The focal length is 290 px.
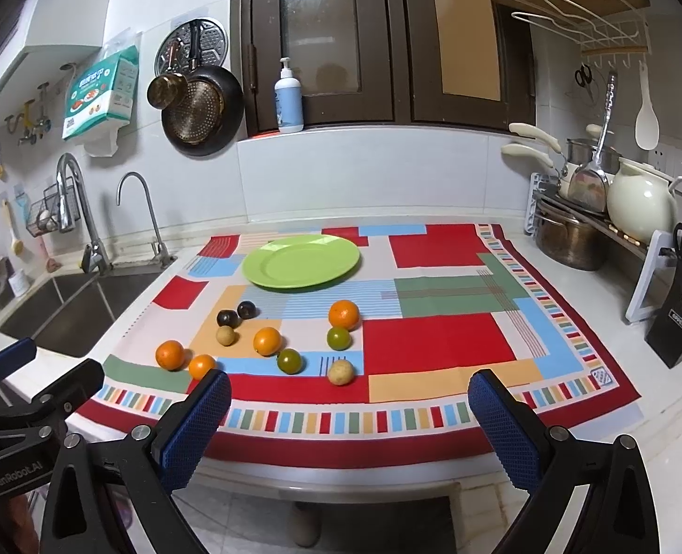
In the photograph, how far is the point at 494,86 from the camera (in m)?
0.550

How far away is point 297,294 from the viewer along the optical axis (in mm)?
459

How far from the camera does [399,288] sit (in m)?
0.455

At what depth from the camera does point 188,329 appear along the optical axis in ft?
1.281

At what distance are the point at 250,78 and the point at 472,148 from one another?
1.831 ft

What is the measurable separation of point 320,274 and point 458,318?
9.50 inches

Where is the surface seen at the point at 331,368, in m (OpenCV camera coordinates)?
(-0.011, 0.095, 0.290)

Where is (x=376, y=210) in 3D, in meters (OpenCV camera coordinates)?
(0.083, -0.156, 0.664)

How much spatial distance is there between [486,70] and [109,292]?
1.190 m

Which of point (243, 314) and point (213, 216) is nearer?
point (243, 314)

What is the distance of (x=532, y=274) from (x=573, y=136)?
17.23 inches

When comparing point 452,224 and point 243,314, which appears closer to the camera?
point 243,314

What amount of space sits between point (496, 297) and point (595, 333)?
0.593 feet

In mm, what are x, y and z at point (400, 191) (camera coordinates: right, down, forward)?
(137, -198, 640)

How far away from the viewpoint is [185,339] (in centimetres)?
36.9

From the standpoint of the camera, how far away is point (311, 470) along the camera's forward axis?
204 mm

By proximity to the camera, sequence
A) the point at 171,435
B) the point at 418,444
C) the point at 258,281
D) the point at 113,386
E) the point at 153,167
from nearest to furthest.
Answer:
the point at 171,435 < the point at 418,444 < the point at 113,386 < the point at 258,281 < the point at 153,167

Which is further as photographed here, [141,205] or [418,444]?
[141,205]

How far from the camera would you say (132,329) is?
1.216ft

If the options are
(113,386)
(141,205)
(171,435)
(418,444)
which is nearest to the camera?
(171,435)

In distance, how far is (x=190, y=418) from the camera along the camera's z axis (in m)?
0.074

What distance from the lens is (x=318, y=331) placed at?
0.376 metres

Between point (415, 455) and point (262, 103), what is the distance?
2.465 ft
